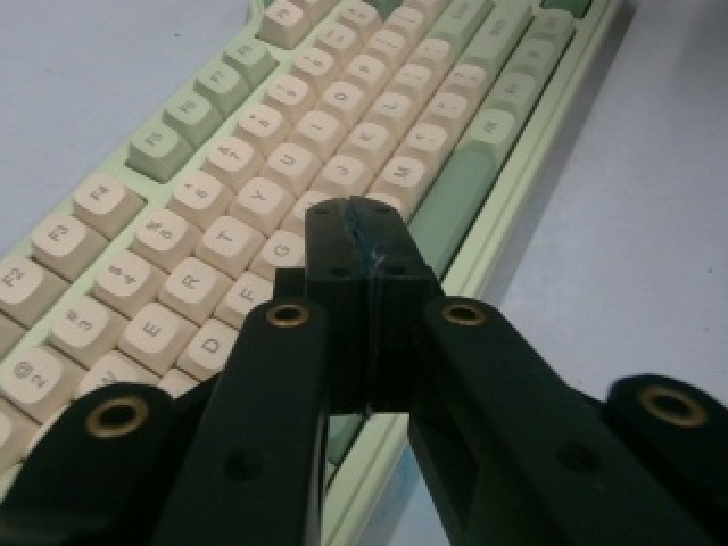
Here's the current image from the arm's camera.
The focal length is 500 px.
Question: When you look at this photo, can you tell me which of the two, the surface at [426, 381] or the keyboard seen at [180, 171], is positioned farther away from the camera that took it?
A: the keyboard seen at [180, 171]
B: the surface at [426, 381]
Answer: A

Question: If you stretched a string from the keyboard seen at [180, 171] straight to the surface at [303, 308], how long would it be?
A: 21 cm
B: 12 cm
Answer: B

Question: Length of the straight line joining the surface at [558, 506] and the surface at [21, 160]?
A: 26 cm
B: 16 cm
Answer: A

Question: I need to know: is the surface at [558, 506] over 7 cm from the camera?
A: No
B: Yes
Answer: A

Question: Tell me whether the surface at [271, 189] is closer to the camera than the surface at [21, 160].
A: Yes
B: No
Answer: A

Question: The surface at [353, 467] is less than 30 cm from camera, true?
A: No
B: Yes
Answer: B

Question: Estimate how far the surface at [563, 28] lies from the surface at [426, 381] in the physical scene.
A: 20 cm
B: 11 cm
Answer: A

Question: How far into the scene is the surface at [563, 28], counting from the camera?
A: 22 cm
B: 11 cm
Answer: A

